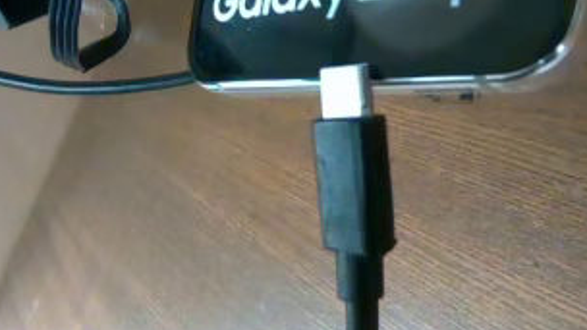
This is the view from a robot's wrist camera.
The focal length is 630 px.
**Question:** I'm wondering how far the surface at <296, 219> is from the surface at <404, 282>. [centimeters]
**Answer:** 8.9 centimeters

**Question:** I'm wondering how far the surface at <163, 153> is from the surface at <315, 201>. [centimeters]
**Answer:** 20.6 centimeters

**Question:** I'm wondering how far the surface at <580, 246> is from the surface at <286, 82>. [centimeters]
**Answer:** 14.3 centimeters

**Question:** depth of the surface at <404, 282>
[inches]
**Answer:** 9.9 inches

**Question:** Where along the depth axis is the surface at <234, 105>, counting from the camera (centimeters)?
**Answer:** 42.5 centimeters

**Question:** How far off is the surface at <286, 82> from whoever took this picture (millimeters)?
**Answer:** 95 millimeters

